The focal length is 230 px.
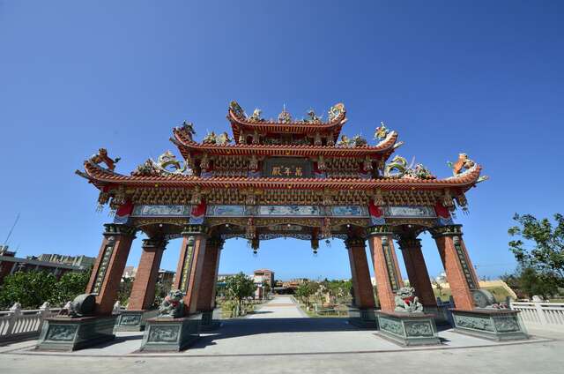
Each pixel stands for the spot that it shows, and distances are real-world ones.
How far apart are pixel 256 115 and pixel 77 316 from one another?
44.0 ft

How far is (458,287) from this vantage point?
36.2 ft

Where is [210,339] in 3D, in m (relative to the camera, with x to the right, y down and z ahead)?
(-3.32, 7.02, 10.71)

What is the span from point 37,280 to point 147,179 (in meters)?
29.6

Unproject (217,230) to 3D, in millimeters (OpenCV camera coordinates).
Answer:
(-4218, 2841, 15102)

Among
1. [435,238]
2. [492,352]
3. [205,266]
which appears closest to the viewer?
[492,352]

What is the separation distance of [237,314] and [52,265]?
44.9 meters

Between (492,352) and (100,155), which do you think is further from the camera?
(100,155)

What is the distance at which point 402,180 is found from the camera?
12109 mm

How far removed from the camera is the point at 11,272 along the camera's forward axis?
37.3 meters

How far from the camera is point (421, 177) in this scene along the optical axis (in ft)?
41.6

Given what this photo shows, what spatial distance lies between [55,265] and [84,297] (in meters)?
52.6

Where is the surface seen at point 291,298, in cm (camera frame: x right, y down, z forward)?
(258, 3107, 6462)

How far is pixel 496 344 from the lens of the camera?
8484mm

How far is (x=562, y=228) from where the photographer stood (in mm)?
14766

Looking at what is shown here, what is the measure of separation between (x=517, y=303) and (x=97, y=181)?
22.9m

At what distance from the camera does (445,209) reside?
41.2ft

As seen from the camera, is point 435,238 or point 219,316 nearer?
point 435,238

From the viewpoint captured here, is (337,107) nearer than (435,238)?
No

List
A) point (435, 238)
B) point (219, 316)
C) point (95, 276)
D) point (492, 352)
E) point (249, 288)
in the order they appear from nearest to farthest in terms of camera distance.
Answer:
point (492, 352), point (95, 276), point (435, 238), point (219, 316), point (249, 288)

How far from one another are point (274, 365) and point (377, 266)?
691 centimetres

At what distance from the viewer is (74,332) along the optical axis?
8.82 metres

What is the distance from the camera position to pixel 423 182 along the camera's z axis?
11992 millimetres
